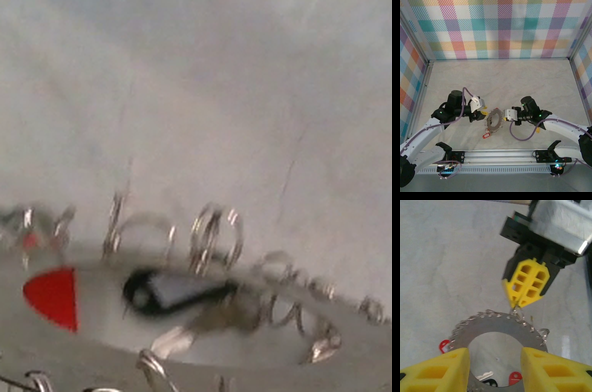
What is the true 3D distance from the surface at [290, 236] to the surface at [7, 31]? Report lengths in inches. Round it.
6in
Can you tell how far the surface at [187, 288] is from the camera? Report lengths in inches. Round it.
9in
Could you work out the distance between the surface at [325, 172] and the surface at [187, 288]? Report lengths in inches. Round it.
4in
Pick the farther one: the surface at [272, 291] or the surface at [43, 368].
the surface at [272, 291]
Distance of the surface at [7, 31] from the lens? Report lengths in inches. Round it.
11in
